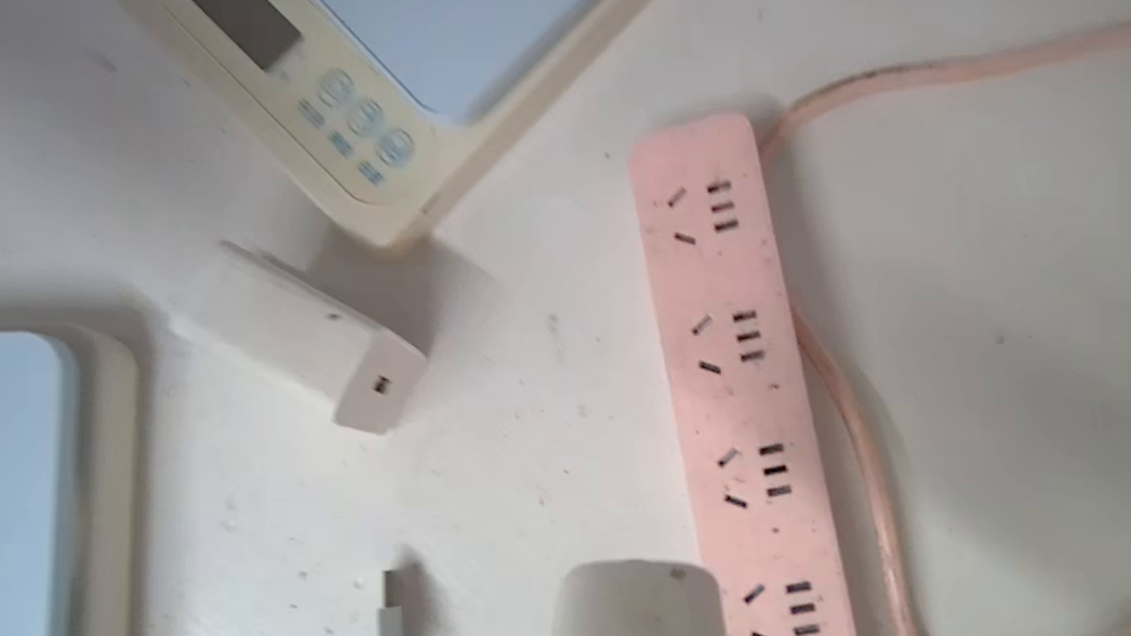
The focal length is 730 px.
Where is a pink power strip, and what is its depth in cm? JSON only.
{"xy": [766, 456], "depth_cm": 23.2}
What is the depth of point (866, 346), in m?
0.267
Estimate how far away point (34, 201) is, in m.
0.266
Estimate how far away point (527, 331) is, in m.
0.266
